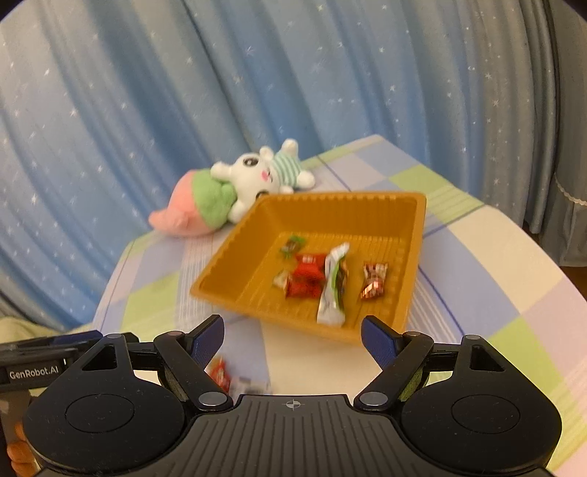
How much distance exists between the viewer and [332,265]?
35.6cm

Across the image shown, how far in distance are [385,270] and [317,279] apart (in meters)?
0.09

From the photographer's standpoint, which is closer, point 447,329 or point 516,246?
point 447,329

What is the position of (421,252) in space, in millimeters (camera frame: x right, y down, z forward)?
(176, -2, 347)

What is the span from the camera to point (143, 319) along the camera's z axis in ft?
1.51

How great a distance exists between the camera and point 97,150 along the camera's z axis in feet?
1.96

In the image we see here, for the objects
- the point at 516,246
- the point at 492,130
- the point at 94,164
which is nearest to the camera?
the point at 516,246

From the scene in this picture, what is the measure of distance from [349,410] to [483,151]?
4.097ft

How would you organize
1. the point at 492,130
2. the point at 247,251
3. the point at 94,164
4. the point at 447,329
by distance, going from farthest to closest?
the point at 492,130 > the point at 94,164 > the point at 247,251 > the point at 447,329

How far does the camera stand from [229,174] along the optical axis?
522mm

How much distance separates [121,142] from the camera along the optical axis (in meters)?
0.61

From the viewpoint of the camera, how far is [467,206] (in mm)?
368

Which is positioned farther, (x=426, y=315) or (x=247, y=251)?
(x=247, y=251)

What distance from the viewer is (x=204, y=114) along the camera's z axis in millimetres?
580

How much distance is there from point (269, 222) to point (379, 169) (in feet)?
0.84

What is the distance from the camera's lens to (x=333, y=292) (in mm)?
318

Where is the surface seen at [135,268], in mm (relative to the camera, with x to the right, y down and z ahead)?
(-398, 36, 616)

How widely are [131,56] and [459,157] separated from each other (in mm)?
1048

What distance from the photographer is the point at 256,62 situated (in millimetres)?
590

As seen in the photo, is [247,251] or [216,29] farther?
[216,29]

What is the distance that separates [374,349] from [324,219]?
32.5 centimetres

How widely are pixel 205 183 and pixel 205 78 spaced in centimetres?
28.0

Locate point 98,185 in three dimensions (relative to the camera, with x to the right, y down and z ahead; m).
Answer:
(-0.584, -0.206, 0.660)
